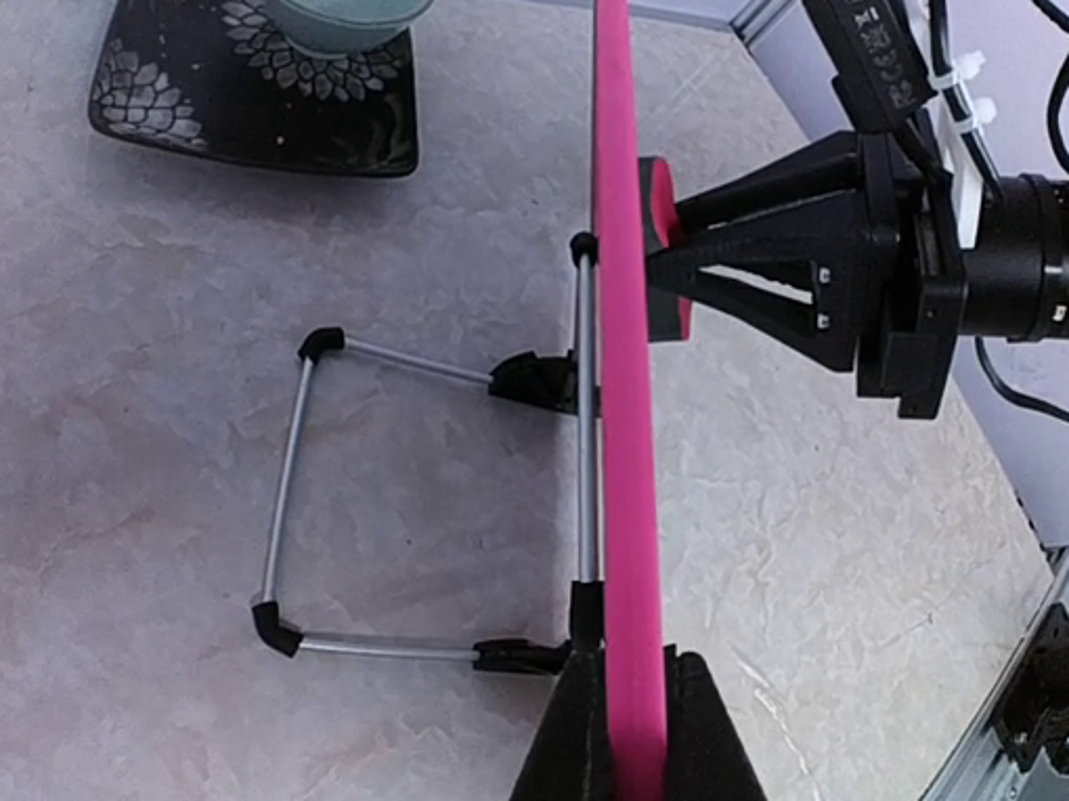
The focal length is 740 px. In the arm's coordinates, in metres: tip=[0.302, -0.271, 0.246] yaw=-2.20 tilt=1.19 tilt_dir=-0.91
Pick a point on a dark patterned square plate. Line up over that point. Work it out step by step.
Dark patterned square plate: pixel (200, 78)
Spot straight below the gripper: (306, 734)
Offset right in the picture: about -0.146 m
Offset up in the picture: about 0.316 m
Picture right, in the arm's axes = (cos(yaw), sin(yaw)) = (cos(-2.20), sin(-2.20)) = (-0.589, -0.808)
Picture up, in the arm's axes = (-sin(yaw), cos(yaw)) = (0.808, -0.589)
Move = offset right * picture right + offset up * picture up = -0.146 * (-0.589, -0.808) + 0.316 * (0.808, -0.589) = (0.341, -0.068) m
Target = tip + move = (0.302, -0.271) + (0.341, -0.068) = (0.643, -0.339) m
Length of the move = sqrt(0.341^2 + (-0.068)^2) = 0.348 m
Lined up before moving (within 0.02 m)? 0.348 >= 0.02, so no
